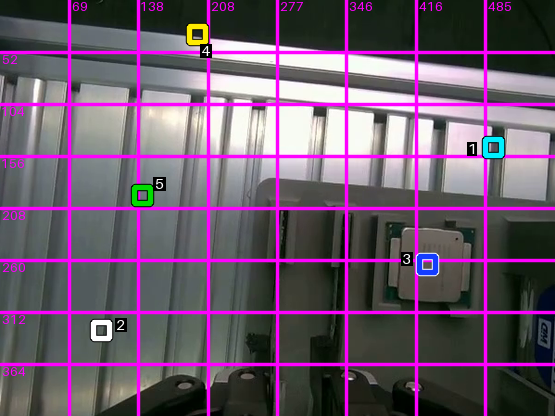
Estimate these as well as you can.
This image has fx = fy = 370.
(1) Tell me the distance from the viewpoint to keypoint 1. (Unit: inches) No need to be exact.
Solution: 10 inches
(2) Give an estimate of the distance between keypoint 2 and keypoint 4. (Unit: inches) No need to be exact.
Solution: 41 inches
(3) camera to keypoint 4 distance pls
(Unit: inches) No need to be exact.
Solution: 42 inches
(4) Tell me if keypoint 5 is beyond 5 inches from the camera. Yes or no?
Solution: yes
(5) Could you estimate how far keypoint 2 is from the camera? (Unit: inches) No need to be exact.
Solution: 9 inches
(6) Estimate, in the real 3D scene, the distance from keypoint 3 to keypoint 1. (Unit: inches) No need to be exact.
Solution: 4 inches
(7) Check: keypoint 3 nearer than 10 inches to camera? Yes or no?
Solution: yes
